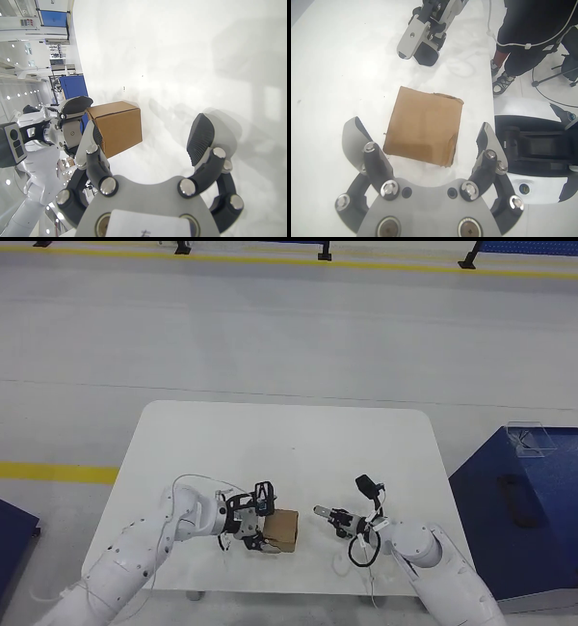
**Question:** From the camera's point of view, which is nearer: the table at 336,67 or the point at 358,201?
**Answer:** the point at 358,201

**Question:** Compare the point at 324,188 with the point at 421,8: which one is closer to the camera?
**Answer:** the point at 421,8

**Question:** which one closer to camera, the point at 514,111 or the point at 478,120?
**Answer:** the point at 478,120

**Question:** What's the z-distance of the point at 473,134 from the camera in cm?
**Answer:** 20.7 centimetres

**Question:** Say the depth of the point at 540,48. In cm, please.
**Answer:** 50.4 centimetres

